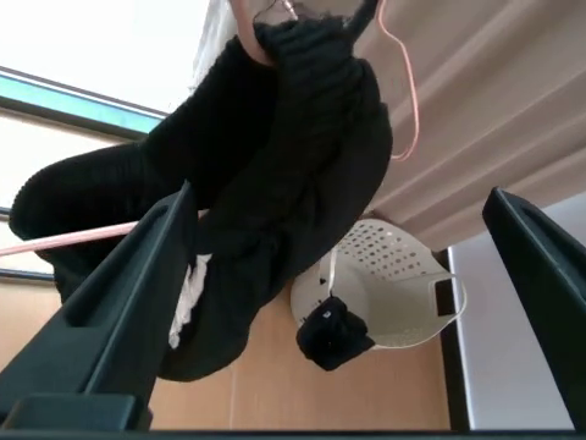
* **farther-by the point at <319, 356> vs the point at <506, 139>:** 15.5 cm
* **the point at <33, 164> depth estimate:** 114.9 cm
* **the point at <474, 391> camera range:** 136.9 cm
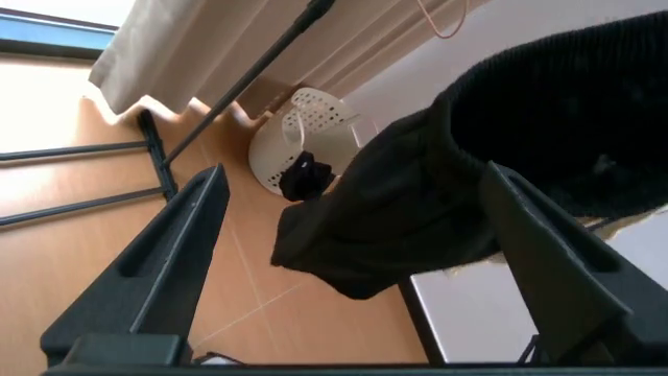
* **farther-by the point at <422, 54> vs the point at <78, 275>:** 67.0 cm
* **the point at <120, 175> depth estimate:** 105.1 cm
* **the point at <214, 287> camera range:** 113.1 cm
